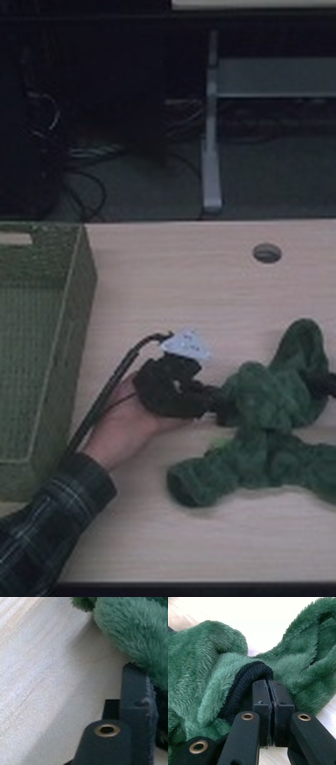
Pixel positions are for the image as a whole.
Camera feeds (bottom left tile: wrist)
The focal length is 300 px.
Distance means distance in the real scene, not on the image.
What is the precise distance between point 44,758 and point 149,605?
0.239 ft

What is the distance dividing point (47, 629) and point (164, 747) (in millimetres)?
80

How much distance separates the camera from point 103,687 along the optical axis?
0.14m

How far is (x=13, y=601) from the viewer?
157mm

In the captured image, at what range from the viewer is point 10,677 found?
138 millimetres

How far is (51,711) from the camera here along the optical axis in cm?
13.2

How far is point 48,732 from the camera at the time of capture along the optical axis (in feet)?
0.42

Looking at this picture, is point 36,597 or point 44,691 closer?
point 44,691

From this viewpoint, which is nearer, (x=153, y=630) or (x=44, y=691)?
(x=153, y=630)

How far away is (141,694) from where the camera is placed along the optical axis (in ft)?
0.26

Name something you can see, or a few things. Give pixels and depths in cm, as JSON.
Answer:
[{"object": "plush fabric", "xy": [149, 646], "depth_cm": 8.6}]

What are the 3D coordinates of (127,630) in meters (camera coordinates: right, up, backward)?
(0.013, 0.015, -0.087)

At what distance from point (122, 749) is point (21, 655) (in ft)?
0.30

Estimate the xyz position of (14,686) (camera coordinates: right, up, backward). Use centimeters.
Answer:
(-2.9, -0.2, -13.6)

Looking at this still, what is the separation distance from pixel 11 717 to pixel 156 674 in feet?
0.22

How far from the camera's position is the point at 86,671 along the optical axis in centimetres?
14.1

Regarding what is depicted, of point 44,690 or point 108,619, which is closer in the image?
point 108,619

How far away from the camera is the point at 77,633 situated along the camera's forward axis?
0.15 meters
